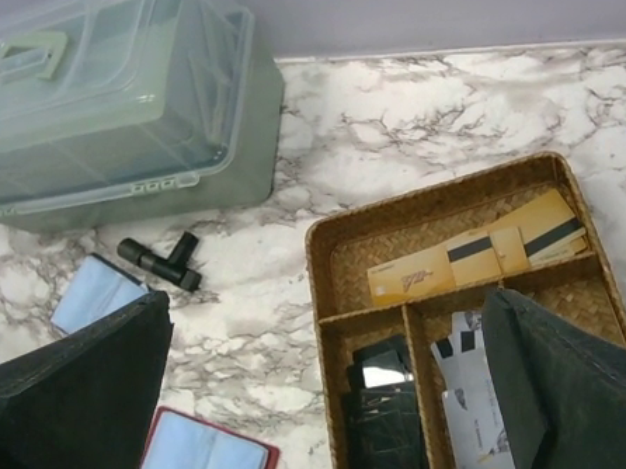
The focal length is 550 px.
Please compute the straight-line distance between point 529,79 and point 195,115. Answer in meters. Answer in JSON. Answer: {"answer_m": 0.350}
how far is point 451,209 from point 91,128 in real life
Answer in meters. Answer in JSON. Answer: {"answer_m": 0.356}
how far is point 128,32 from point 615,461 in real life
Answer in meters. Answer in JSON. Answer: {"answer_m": 0.575}
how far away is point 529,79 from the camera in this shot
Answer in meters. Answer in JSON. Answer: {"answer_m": 0.572}
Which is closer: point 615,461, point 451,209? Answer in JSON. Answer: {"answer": "point 615,461"}
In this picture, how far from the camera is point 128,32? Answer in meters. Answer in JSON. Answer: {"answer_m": 0.552}
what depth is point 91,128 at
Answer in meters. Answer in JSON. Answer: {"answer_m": 0.534}
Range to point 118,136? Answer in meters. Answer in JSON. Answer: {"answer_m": 0.539}
